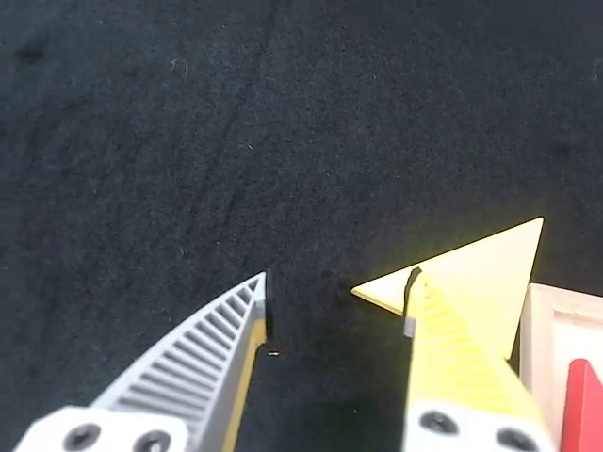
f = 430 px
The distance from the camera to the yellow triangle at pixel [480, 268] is 0.176 m.
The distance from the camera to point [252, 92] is 0.196 m.
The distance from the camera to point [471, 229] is 0.188 m.
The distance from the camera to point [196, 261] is 0.171 m.
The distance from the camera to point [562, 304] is 0.177 m.
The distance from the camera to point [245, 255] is 0.174 m.
